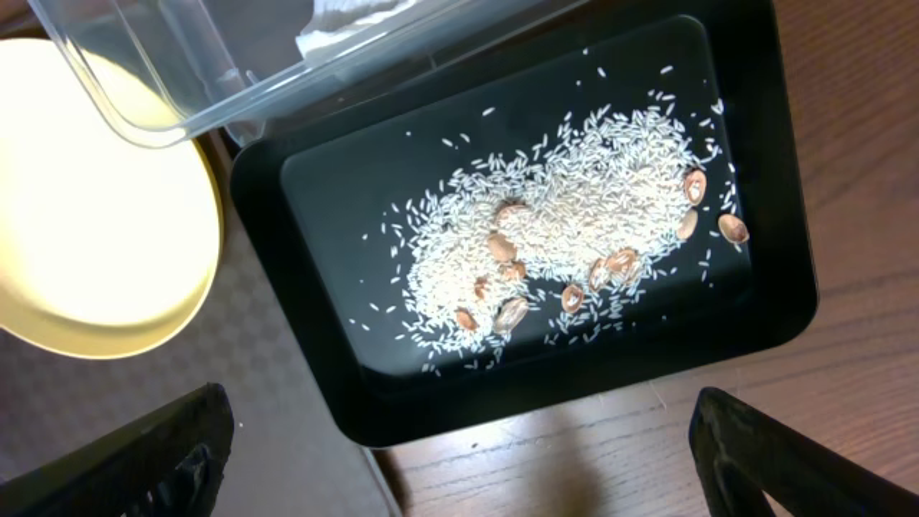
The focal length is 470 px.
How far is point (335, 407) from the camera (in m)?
0.282
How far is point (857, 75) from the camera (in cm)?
24.6
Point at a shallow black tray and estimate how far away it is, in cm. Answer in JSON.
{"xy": [320, 178], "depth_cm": 27.5}
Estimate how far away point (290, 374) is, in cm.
31.1
